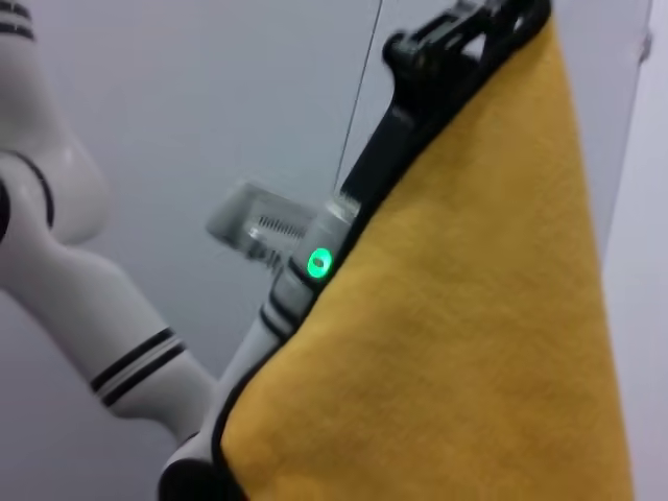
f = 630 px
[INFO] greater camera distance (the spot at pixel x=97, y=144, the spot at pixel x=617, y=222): spot at pixel x=617, y=222
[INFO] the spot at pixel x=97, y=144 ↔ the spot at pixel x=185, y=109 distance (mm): 107
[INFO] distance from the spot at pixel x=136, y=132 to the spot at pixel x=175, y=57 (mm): 103
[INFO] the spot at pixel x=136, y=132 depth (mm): 732
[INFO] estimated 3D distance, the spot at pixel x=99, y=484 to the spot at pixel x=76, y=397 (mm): 98
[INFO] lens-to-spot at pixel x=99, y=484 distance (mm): 693
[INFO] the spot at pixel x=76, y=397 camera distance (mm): 696
